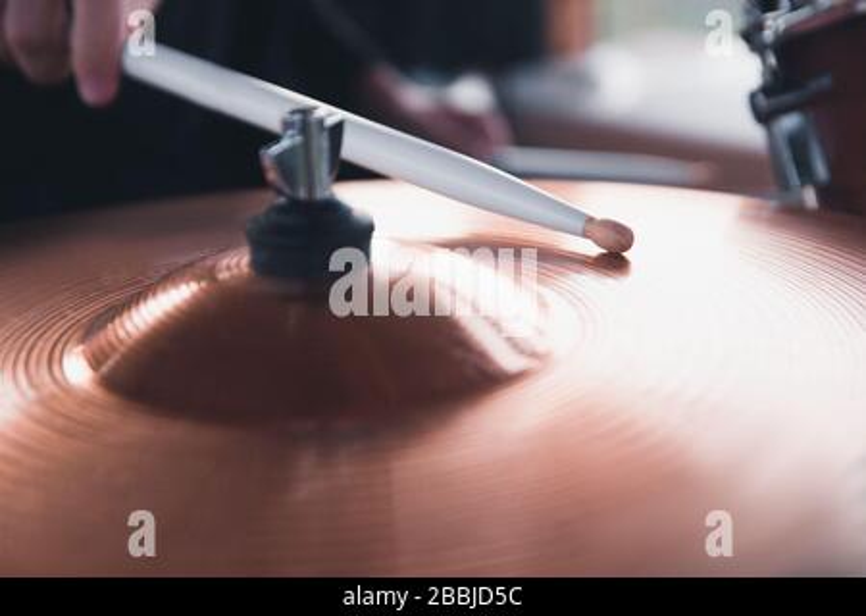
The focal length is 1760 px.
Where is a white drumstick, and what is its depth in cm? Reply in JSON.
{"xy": [374, 145], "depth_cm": 49.6}
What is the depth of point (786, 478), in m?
0.39
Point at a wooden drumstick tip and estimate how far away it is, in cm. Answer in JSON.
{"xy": [609, 235], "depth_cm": 49.9}
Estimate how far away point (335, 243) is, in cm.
45.8
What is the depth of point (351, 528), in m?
0.37
